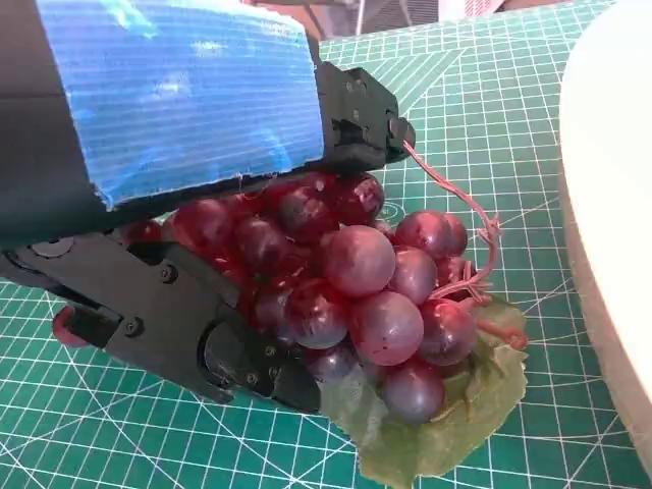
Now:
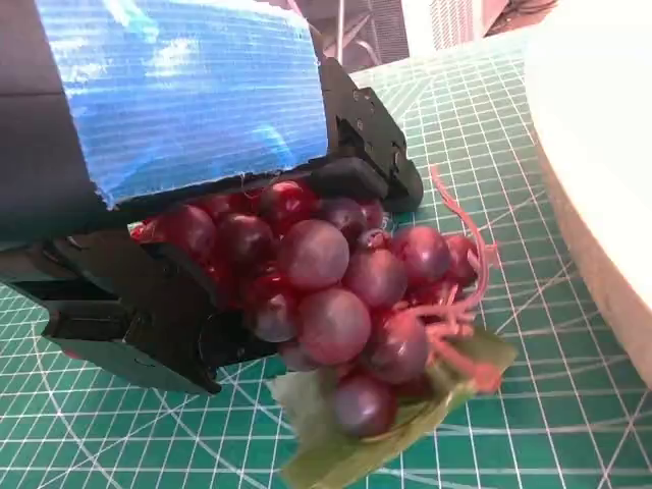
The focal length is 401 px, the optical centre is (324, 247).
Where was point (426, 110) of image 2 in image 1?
[451, 86]
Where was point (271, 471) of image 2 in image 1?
[270, 441]
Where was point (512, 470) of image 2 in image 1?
[490, 468]
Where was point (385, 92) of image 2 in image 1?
[411, 60]
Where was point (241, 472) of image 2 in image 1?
[243, 439]
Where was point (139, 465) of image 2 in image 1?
[147, 420]
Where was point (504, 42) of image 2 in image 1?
[543, 17]
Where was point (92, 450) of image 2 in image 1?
[103, 401]
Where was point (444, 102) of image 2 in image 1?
[471, 81]
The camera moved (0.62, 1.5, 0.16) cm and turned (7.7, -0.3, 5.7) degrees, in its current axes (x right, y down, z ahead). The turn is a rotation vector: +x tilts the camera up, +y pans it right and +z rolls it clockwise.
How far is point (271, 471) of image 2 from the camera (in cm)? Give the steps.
Same point in image 1: (270, 441)
Lens distortion: small
Without the rotation = (270, 441) rotated by (-7.7, 0.3, -5.7) degrees = (292, 517)
Shift in y = 517 - 471 = 46 px
Pixels from centre = 517 - 247 = 270 px
Depth = (focal length * move down - pixels from centre * move ahead) / shift = (401 * 1.5 - 270 * 0.16) / 46 = (601.5 - 43.2) / 46 = 558.3 / 46 = 12.1 cm
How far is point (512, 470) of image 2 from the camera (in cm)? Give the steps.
Same point in image 1: (490, 468)
Lens distortion: small
Without the rotation = (490, 468) rotated by (-7.7, 0.3, -5.7) degrees = (533, 525)
Shift in y = 525 - 470 = 55 px
Pixels from centre = 525 - 247 = 278 px
Depth = (focal length * move down - pixels from centre * move ahead) / shift = (401 * 1.5 - 278 * 0.16) / 55 = (601.5 - 44.48) / 55 = 557.02 / 55 = 10.1 cm
